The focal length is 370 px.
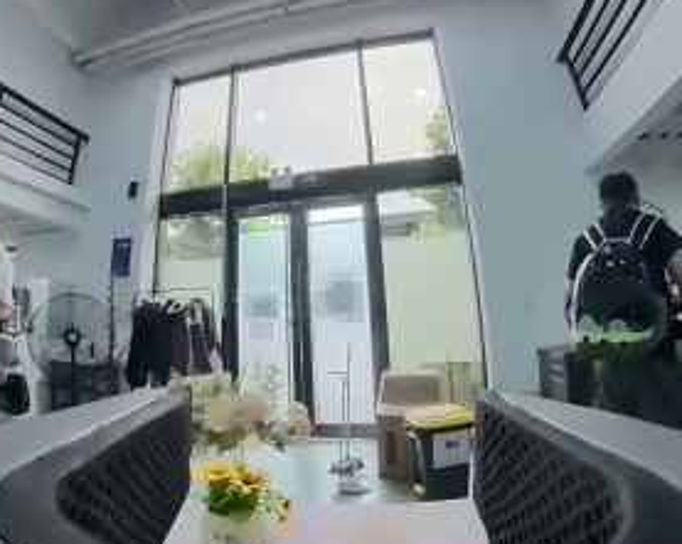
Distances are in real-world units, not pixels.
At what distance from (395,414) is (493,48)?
147.53 inches

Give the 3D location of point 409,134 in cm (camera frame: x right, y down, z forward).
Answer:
(75.5, -147.0, 376.5)

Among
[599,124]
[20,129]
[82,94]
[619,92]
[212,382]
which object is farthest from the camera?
[82,94]

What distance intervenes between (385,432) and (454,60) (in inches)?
143.83

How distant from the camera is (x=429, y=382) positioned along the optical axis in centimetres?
305.4

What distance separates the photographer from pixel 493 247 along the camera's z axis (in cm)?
324.2

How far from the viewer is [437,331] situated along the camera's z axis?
349.0cm

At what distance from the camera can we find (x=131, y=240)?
3.903 m

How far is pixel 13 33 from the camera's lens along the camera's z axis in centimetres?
285.7

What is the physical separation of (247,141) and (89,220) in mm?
2240

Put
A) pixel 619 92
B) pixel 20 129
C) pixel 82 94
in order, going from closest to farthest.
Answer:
pixel 619 92 < pixel 20 129 < pixel 82 94

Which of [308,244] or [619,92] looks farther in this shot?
[308,244]

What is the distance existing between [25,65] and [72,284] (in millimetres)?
2755

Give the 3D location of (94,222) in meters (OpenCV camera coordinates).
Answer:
(-3.036, -0.530, 4.024)

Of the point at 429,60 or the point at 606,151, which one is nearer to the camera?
the point at 606,151

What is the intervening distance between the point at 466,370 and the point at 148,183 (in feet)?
13.086

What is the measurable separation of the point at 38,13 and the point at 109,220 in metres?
2.838

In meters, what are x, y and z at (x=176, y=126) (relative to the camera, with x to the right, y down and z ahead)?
(-2.179, -1.867, 4.349)

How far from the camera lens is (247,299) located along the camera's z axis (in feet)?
12.704

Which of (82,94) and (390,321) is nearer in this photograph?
(390,321)

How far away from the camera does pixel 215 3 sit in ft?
12.732

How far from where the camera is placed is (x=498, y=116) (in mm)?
3343

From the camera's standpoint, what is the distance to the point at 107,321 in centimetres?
369.6
